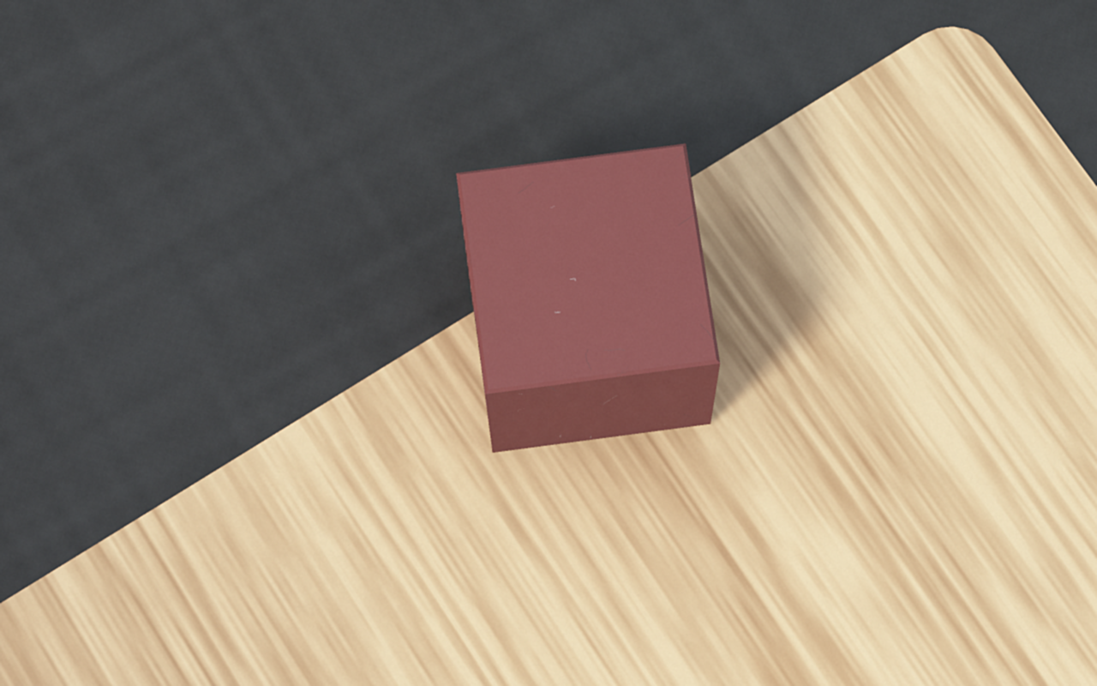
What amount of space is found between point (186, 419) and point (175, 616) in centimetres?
3.7

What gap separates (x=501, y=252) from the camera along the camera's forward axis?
1.665ft

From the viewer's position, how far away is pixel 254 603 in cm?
53.2

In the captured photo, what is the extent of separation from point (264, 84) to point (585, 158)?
80 mm

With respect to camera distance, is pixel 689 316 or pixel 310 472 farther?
pixel 310 472

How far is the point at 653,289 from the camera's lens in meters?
0.505

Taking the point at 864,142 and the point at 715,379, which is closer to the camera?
the point at 715,379

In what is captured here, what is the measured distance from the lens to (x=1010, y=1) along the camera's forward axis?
56.5cm

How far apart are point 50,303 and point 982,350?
0.576 feet

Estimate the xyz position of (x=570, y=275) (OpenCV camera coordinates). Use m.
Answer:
(0.004, -0.012, 0.506)

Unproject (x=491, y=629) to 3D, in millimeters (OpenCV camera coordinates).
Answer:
(-10, 52, 530)

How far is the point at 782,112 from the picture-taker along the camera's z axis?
559mm

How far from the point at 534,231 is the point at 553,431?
42 millimetres

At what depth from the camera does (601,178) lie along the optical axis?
0.511 m

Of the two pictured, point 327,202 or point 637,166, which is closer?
point 637,166

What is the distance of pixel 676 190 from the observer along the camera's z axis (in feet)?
1.675

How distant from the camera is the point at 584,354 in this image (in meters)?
0.502
